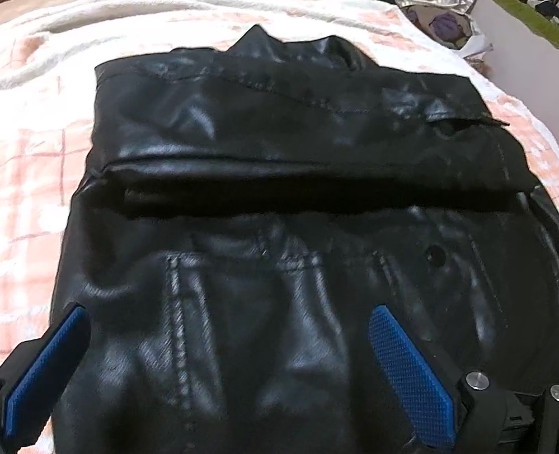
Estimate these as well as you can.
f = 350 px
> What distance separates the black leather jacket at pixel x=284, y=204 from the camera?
21 centimeters.
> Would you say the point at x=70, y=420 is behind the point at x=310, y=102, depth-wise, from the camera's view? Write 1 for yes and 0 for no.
0
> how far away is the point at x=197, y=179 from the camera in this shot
19 centimeters.
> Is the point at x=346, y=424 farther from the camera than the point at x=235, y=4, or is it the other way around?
The point at x=235, y=4.
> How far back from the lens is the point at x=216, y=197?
20 centimeters.
